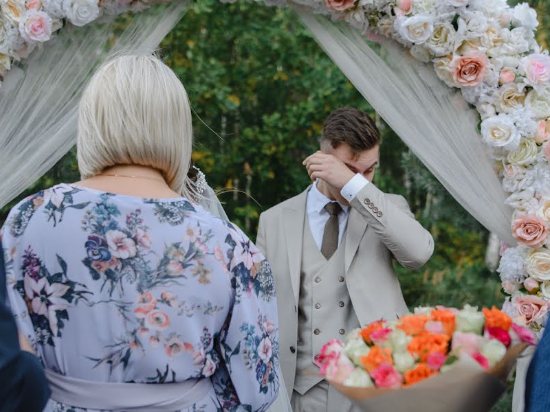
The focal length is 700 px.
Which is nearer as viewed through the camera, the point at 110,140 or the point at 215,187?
the point at 110,140

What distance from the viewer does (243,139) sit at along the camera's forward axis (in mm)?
6484

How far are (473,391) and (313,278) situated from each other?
5.42 ft

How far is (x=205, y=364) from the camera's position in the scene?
192cm

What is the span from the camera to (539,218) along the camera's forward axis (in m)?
3.12

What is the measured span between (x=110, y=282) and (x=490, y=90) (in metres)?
2.13

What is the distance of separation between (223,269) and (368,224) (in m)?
1.47

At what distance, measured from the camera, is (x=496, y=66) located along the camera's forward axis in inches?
127

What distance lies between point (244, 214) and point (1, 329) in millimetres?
5021

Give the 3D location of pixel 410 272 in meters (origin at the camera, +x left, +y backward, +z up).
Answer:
(-1.37, -7.11, -0.68)

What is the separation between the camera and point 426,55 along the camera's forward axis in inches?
128

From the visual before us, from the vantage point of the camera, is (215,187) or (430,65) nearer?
(430,65)

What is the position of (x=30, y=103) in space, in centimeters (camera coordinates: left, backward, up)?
(116, -330, 49)

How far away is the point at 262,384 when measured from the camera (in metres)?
2.07

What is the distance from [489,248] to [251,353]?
665 cm

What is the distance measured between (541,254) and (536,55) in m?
0.90

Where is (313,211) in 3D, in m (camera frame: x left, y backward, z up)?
(-0.19, -3.39, -0.03)

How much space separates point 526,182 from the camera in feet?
10.4

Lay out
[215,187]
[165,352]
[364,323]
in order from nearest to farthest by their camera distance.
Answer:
[165,352], [364,323], [215,187]

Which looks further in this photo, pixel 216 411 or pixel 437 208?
pixel 437 208

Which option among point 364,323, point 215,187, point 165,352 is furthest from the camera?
point 215,187

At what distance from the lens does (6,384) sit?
125cm

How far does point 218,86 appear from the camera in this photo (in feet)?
20.5
